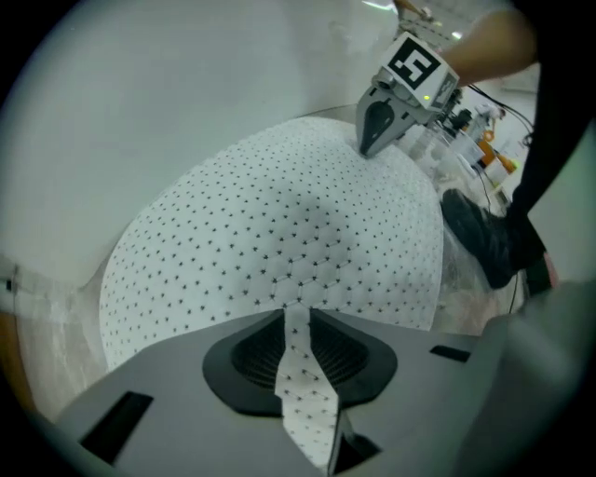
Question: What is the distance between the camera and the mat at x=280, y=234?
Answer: The camera is 14.1 cm from the mat at x=280, y=234.

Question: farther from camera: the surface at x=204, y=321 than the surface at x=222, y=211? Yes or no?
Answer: no

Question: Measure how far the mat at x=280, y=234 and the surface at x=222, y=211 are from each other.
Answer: 7.1 cm or so.

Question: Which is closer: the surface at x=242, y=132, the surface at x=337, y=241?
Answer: Pretty sure it's the surface at x=337, y=241.

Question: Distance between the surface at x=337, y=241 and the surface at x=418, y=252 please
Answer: I'd say 12.6 cm.

